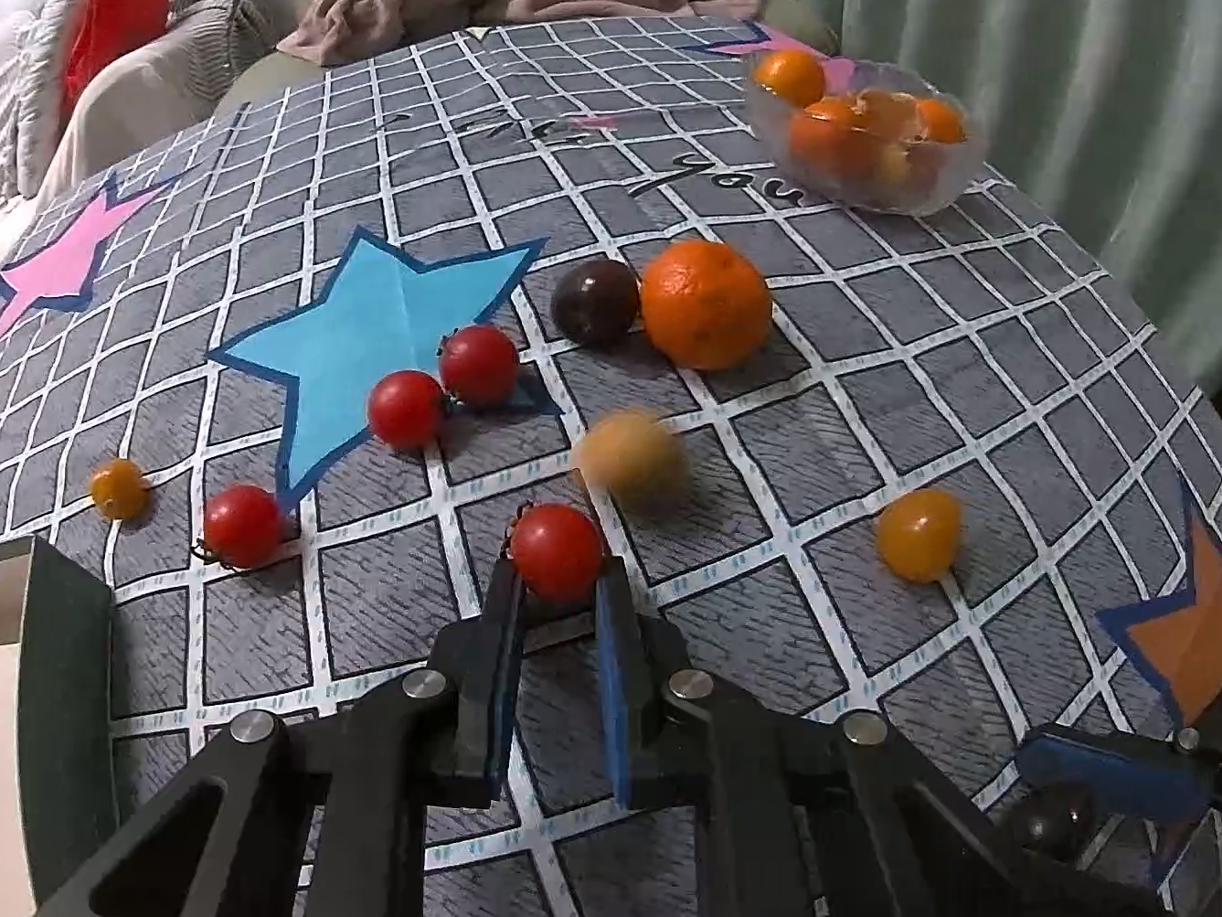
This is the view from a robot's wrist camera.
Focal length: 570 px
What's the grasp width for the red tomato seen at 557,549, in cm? 2.0 centimeters
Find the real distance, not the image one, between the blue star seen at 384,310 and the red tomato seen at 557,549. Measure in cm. 12.1 centimeters
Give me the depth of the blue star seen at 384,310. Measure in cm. 19.1 centimeters
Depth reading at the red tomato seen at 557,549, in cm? 11.2 centimeters
